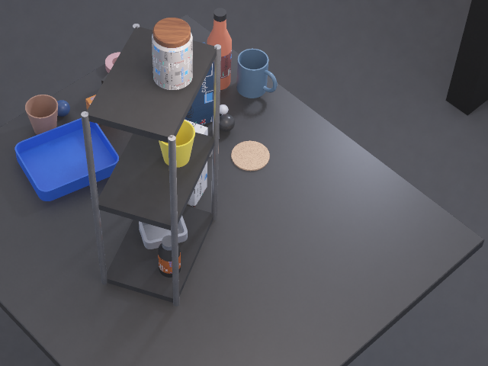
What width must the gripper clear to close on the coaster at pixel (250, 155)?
Measured across, the coaster at pixel (250, 155) comes to 0.09 m.

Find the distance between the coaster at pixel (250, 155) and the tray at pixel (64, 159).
The actual distance between the coaster at pixel (250, 155) and the tray at pixel (64, 159) is close to 0.44 m.

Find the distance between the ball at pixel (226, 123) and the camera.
Relative to the camera, the ball at pixel (226, 123) sits at a depth of 2.57 m.

